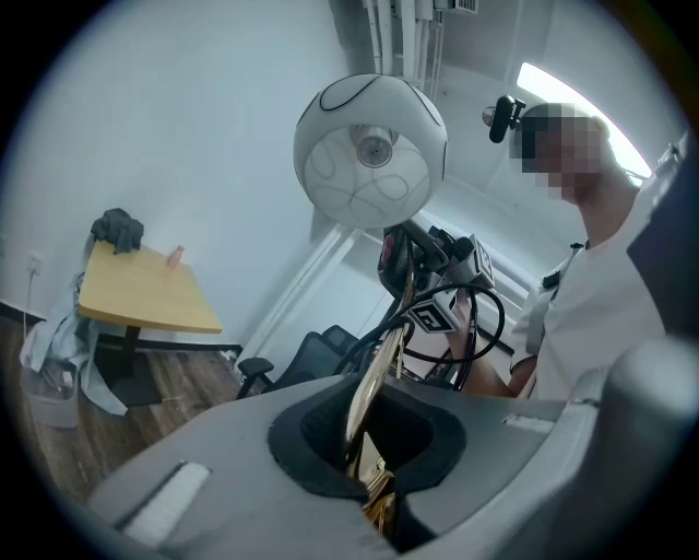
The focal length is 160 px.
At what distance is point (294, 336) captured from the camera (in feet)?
4.86

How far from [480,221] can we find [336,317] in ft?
6.64

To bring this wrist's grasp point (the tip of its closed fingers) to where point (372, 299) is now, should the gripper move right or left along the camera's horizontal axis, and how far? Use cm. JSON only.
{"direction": "right", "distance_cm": 19.4}

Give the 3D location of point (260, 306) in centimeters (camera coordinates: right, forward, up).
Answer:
(-104.7, 172.8, -29.8)

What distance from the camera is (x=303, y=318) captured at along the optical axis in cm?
152.9

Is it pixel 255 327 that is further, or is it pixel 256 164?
pixel 255 327

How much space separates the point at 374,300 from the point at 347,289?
281 mm

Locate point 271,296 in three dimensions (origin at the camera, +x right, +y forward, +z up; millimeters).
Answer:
(-904, 1728, -182)

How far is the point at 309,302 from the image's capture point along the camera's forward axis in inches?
60.86

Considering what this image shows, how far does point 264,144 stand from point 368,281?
4.777ft

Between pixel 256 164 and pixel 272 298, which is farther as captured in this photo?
pixel 272 298

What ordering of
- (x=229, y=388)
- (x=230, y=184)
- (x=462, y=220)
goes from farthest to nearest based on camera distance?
1. (x=462, y=220)
2. (x=229, y=388)
3. (x=230, y=184)

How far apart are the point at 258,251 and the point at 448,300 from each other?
5.082 feet

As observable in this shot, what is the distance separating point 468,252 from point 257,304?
1.94 m

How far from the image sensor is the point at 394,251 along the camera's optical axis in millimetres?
228

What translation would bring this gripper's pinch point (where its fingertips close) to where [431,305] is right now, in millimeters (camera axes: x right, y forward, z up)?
(90, 80, 23)

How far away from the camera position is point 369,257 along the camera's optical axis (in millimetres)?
1732

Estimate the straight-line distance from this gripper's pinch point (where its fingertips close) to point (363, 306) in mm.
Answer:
1492

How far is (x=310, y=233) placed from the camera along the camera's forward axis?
188.0cm

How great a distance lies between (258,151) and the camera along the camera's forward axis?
0.87 meters

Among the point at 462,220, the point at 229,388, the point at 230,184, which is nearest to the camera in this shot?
the point at 230,184

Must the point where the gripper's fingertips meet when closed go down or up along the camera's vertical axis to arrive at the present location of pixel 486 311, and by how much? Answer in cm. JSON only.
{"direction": "down", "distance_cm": 28.5}

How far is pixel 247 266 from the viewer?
133.4 cm

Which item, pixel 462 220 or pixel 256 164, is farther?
pixel 462 220

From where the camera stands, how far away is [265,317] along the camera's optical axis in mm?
1447

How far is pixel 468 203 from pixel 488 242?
555 mm

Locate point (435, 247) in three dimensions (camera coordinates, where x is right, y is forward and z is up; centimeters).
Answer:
(11.3, 20.9, 4.5)
